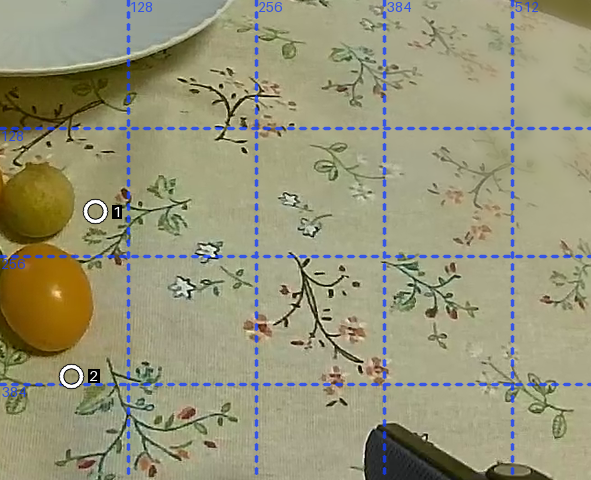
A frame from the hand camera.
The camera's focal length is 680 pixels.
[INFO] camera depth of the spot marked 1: 10.1 inches
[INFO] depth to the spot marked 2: 8.3 inches
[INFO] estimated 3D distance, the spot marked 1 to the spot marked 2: 2.8 inches
